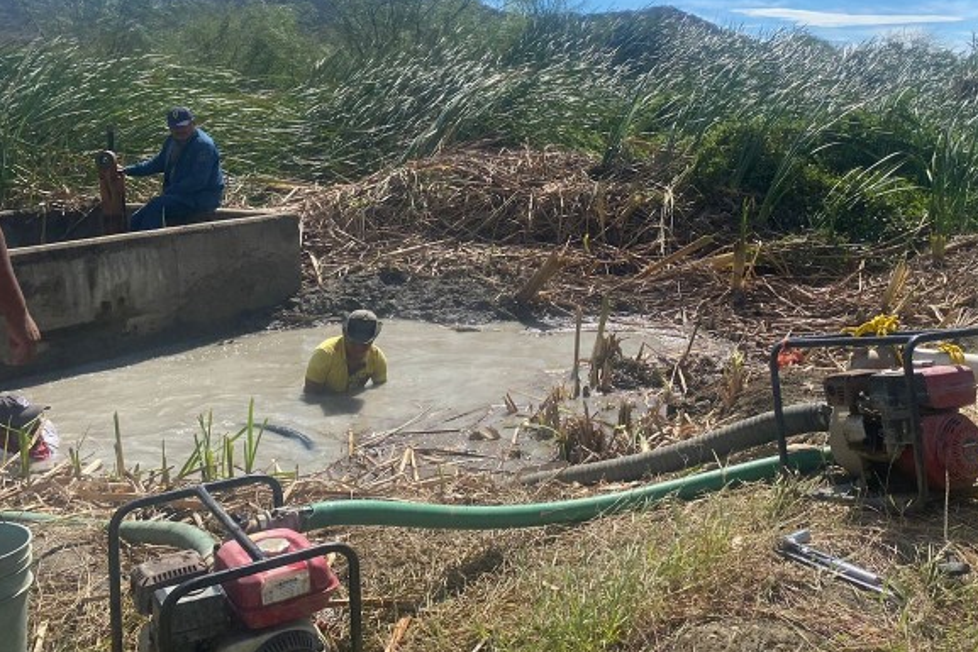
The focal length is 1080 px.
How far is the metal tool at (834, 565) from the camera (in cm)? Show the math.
Edge pixels: (778, 543), (895, 592)
Real span across the line of sight ~ 36.4 cm
Span in the image = sqrt((895 - 778)**2 + (592 - 543)**2) = 127 px
Depth = focal length * real span / span in the image = 1080 * 36.4 / 127 = 309.5 cm
